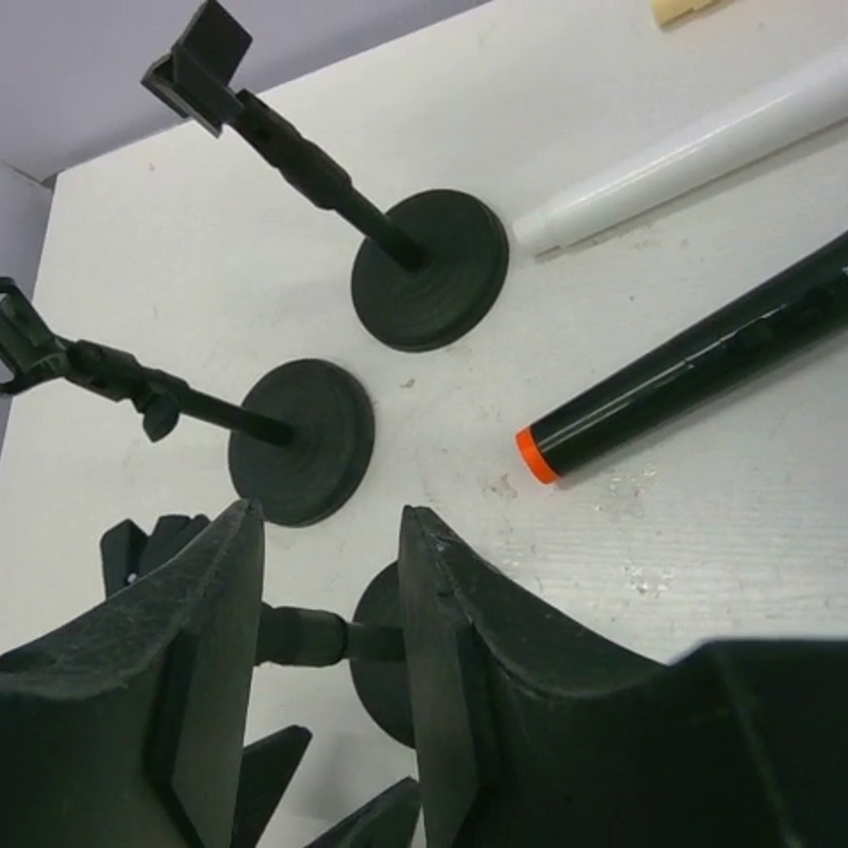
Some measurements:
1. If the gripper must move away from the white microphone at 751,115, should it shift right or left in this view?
left
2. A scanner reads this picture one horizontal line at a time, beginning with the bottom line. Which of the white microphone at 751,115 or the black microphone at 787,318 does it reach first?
the black microphone
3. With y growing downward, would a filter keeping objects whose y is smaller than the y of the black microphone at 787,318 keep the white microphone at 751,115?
yes
